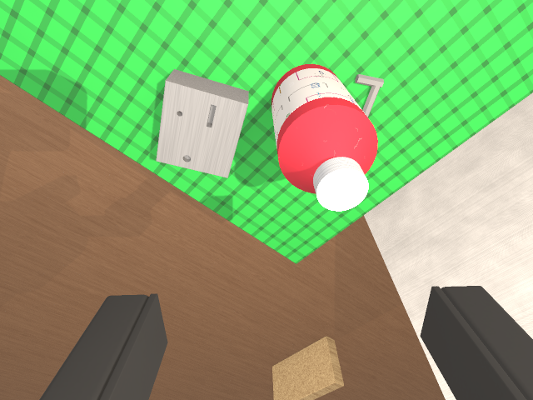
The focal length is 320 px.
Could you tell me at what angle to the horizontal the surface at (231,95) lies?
about 89 degrees
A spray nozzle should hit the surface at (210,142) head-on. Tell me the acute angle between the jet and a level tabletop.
about 90 degrees
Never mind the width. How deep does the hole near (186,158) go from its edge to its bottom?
about 6 millimeters
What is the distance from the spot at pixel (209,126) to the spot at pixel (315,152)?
about 121 millimeters
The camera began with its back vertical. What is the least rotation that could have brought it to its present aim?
about 53 degrees
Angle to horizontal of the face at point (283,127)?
about 89 degrees
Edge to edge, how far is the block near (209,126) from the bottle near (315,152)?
about 22 millimeters
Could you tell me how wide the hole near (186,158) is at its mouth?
about 7 millimeters
